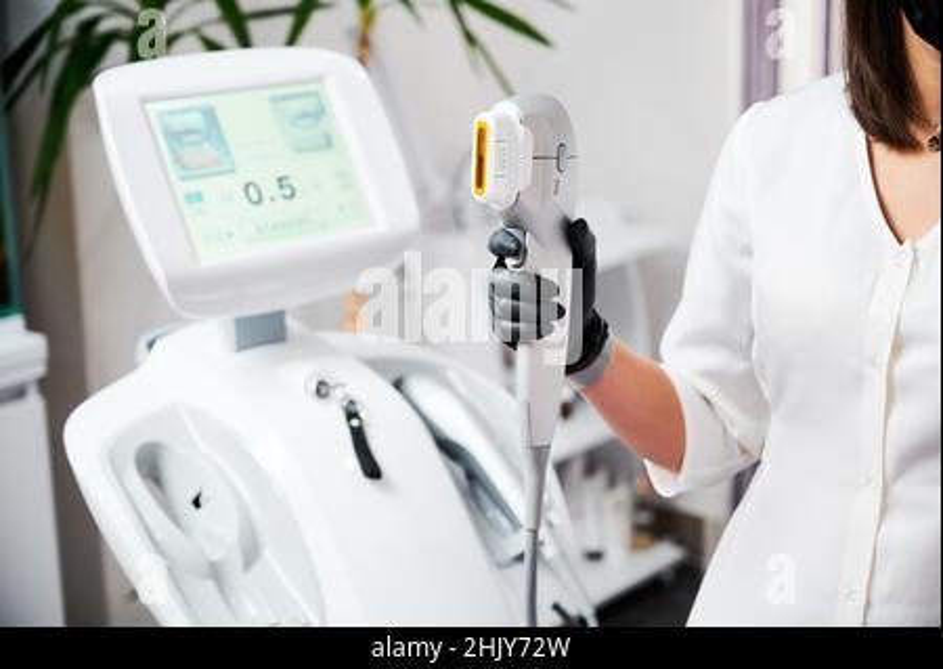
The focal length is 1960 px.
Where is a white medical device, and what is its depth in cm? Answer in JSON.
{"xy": [279, 397], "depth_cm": 199.0}
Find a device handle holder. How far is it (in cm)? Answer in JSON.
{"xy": [193, 523], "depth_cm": 199.4}
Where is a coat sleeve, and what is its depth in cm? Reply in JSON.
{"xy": [717, 334], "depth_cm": 167.2}
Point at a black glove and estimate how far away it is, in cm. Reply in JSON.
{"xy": [539, 296], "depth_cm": 156.5}
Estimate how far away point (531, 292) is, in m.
1.56
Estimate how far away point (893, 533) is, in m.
1.51
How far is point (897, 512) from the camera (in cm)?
150.2
